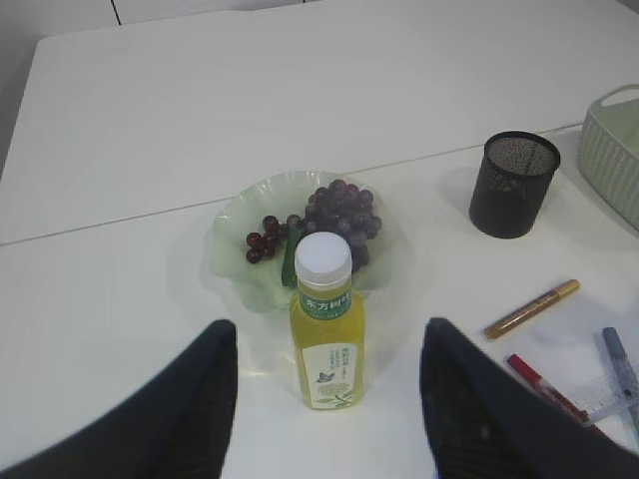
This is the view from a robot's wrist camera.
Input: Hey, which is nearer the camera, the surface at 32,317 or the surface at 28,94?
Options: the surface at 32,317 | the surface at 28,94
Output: the surface at 32,317
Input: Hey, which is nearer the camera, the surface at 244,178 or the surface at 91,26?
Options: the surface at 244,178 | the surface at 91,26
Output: the surface at 244,178
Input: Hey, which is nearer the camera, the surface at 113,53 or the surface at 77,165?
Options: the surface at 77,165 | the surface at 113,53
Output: the surface at 77,165
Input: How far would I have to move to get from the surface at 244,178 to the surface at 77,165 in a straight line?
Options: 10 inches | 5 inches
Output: 10 inches
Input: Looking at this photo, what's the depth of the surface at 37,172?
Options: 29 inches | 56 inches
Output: 29 inches
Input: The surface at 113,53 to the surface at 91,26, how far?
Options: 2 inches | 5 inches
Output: 5 inches
